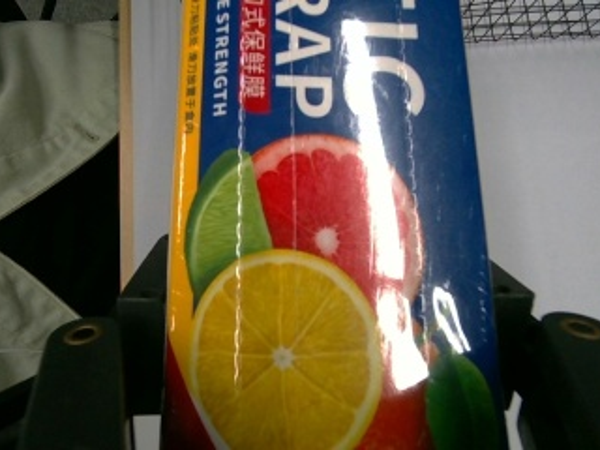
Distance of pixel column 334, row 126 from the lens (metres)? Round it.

0.08 metres

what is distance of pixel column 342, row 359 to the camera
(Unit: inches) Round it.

3 inches

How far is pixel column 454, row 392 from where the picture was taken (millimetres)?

68 millimetres

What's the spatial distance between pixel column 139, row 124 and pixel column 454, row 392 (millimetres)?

276 millimetres

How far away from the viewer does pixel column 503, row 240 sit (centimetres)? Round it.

28 centimetres

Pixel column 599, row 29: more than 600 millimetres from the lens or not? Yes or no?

no

